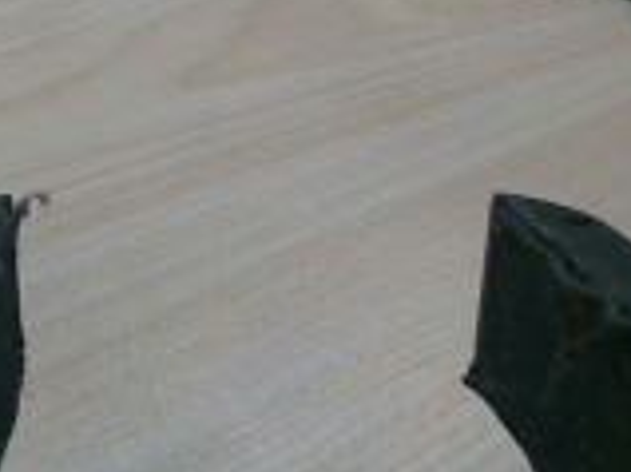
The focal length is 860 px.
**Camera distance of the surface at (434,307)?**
16.9 cm

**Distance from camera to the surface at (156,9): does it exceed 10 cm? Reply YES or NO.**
YES

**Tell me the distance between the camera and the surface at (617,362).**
7.9 cm

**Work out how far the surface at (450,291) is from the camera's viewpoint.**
17.3 cm

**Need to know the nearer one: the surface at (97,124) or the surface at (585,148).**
the surface at (97,124)

